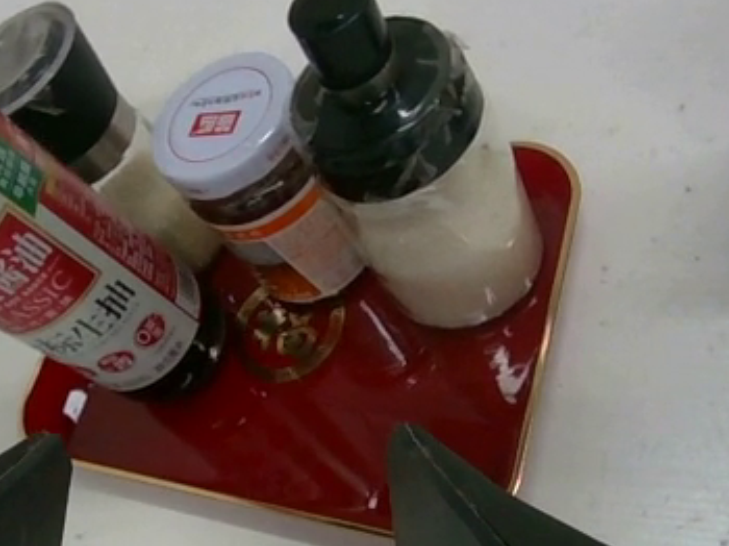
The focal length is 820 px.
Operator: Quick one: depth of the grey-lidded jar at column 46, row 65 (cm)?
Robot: 30.6 centimeters
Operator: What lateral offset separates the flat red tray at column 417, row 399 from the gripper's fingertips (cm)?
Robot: 7.0 centimeters right
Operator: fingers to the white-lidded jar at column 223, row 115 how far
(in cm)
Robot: 18.4 centimeters
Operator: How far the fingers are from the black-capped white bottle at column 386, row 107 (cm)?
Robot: 13.4 centimeters
